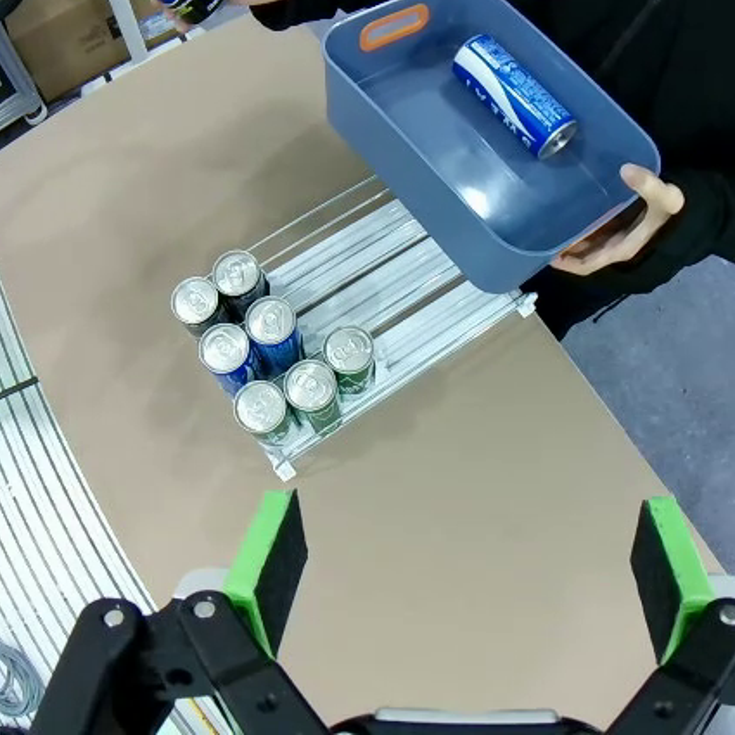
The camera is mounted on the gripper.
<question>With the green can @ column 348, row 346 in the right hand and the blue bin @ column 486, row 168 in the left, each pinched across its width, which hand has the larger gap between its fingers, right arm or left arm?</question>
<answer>Left arm.</answer>
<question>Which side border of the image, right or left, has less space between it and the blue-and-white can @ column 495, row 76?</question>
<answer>Right.</answer>
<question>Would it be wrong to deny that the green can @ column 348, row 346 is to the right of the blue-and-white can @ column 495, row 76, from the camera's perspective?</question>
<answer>No.</answer>
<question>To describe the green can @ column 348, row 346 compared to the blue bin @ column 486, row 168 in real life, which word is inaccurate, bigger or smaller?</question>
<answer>Bigger.</answer>
